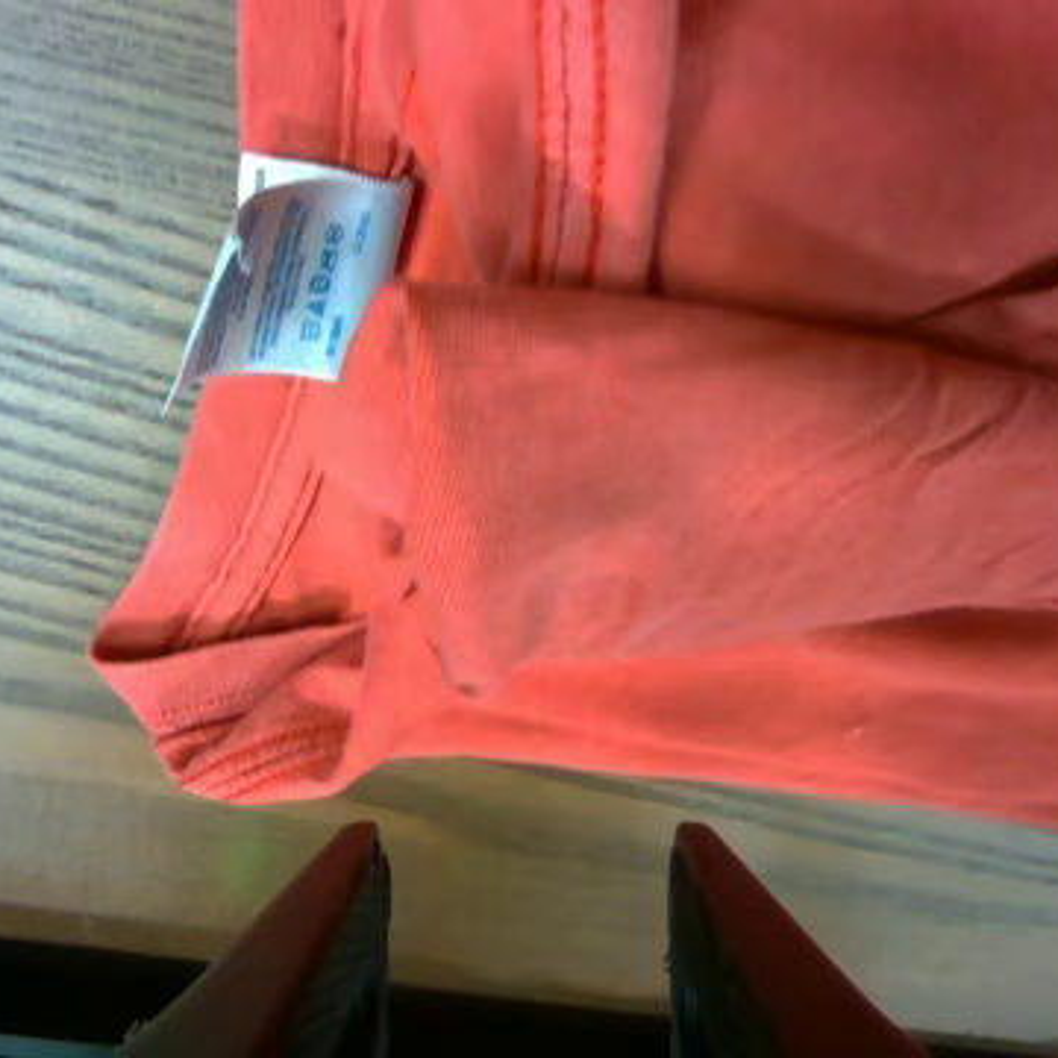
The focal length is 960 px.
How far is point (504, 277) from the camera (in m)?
0.144
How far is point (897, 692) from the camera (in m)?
0.216
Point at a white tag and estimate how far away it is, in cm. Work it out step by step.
Pixel: (310, 248)
Edge pixels: (215, 272), (358, 318)
Size in the image = sqrt((358 - 215)^2 + (318 - 272)^2) = 150 px
Physical size ≈ 2.2 cm
Distance = focal length * physical size / size in the image = 960 * 2.2 / 150 = 14.1 cm
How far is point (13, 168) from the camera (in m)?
0.139
